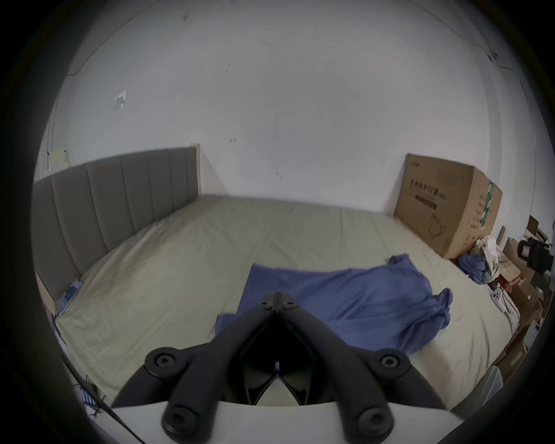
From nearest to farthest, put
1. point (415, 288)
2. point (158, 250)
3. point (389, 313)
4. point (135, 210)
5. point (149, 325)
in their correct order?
1. point (149, 325)
2. point (389, 313)
3. point (415, 288)
4. point (158, 250)
5. point (135, 210)

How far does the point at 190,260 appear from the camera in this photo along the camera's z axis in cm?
46.2

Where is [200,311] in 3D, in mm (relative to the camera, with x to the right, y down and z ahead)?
(-173, 198, 306)

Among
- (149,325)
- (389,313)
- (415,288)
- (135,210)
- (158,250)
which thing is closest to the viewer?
(149,325)

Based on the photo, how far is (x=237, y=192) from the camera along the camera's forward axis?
1.154 metres

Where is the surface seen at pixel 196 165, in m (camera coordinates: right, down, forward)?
(-0.579, -0.406, 1.024)

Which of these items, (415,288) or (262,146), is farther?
(262,146)

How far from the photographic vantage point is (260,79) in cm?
81.2

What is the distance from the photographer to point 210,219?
747 mm

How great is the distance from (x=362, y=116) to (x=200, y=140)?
3.782ft

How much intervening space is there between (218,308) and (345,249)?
1.591ft

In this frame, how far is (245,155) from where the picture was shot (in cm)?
104.6

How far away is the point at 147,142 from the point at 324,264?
1605 mm

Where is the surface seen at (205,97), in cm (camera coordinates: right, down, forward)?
(-52.2, -89.7, 87.5)

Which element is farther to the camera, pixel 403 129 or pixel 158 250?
pixel 403 129

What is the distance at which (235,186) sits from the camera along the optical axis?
1.139m

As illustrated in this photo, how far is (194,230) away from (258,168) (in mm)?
638

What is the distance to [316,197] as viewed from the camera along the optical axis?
1121 mm

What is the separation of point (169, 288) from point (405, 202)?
4.578ft

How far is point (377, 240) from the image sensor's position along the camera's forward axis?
26.52 inches

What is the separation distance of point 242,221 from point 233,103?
823 mm

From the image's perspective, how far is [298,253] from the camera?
554mm

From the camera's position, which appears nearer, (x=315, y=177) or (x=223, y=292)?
(x=223, y=292)
